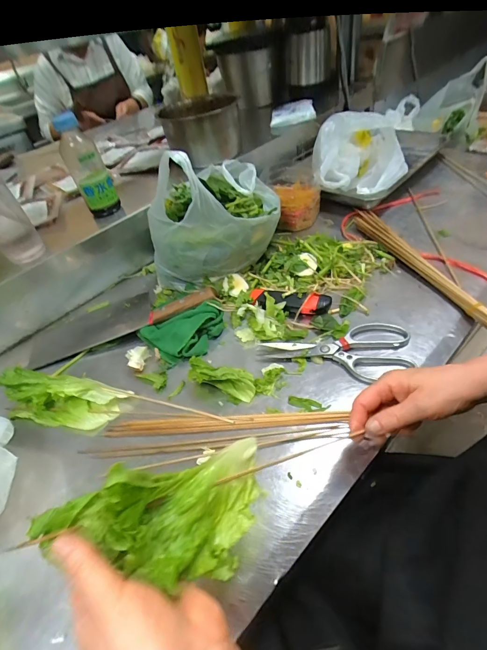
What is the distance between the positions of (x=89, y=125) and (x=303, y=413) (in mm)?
1641

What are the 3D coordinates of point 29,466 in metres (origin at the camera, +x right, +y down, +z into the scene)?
(-0.298, 0.197, 0.472)

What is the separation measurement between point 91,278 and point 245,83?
96.9 cm

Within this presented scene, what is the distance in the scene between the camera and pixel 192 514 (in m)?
0.259

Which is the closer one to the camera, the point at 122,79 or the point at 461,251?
the point at 461,251

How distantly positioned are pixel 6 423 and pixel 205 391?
26.1cm

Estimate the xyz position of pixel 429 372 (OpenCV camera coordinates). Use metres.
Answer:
(0.181, 0.046, 0.331)

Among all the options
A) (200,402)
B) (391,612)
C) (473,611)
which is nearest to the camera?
(473,611)

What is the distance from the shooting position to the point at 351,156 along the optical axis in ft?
2.794

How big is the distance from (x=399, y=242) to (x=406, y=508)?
49.8 centimetres

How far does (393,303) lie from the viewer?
1.864ft

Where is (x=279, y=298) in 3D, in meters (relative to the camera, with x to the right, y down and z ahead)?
(0.062, -0.046, 0.591)

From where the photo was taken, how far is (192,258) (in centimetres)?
60.7

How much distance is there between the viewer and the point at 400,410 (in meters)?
0.324

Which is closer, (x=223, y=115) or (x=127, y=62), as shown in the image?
(x=223, y=115)

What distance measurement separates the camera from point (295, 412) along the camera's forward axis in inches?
17.70

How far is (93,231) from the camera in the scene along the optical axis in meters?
0.718

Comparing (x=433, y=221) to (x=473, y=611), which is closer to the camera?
(x=473, y=611)

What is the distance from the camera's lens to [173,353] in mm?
549

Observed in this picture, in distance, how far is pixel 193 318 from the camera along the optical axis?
0.573m

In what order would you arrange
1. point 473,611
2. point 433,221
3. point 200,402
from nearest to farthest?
point 473,611 < point 200,402 < point 433,221

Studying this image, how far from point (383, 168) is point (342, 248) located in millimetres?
367

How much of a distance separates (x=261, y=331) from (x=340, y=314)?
13.7 centimetres
